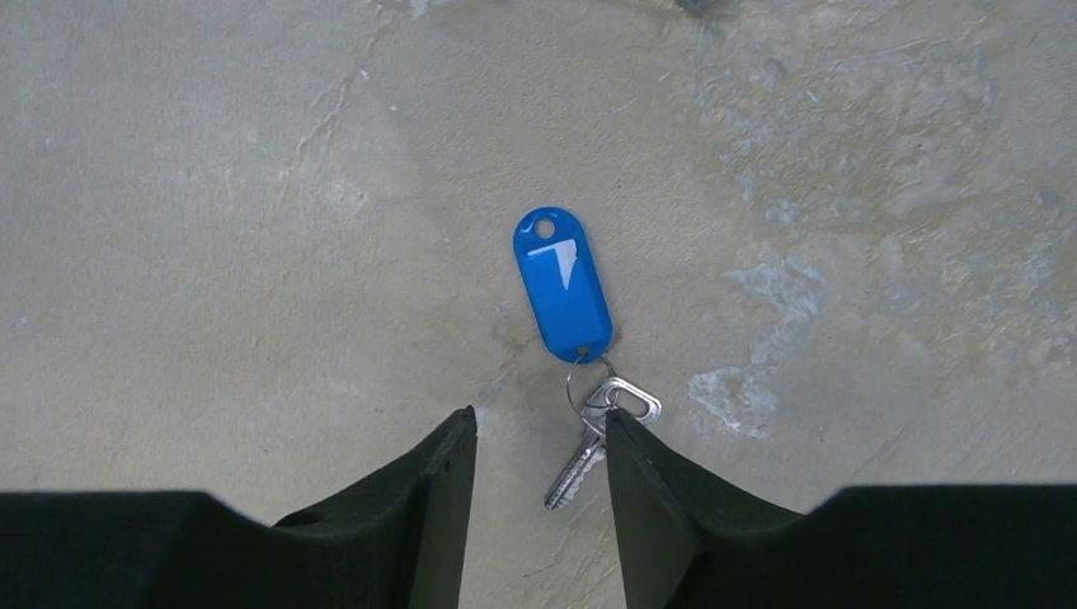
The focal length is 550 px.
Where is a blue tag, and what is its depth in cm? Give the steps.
Location: (555, 260)
Endpoints: (538, 210), (588, 362)
Apparent size = sqrt((588 - 538)**2 + (362 - 210)**2) = 160 px
Actual size ~ 4.9 cm
Distance = focal length * actual size / apparent size = 550 * 4.9 / 160 = 16.8 cm
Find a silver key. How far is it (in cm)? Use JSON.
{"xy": [570, 472], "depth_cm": 18.6}
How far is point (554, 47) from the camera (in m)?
0.16
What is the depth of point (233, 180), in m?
0.17
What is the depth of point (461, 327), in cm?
17.5
